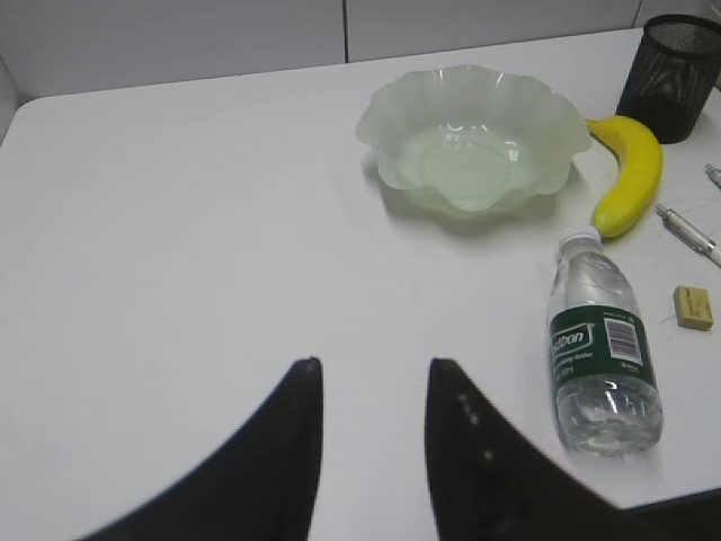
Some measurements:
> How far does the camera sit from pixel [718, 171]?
0.534 m
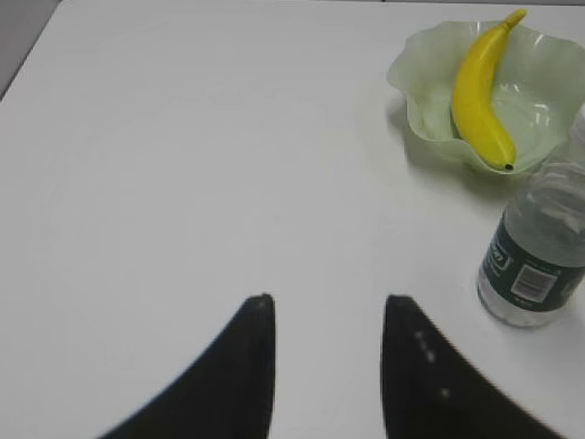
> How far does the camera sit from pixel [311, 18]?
0.663 m
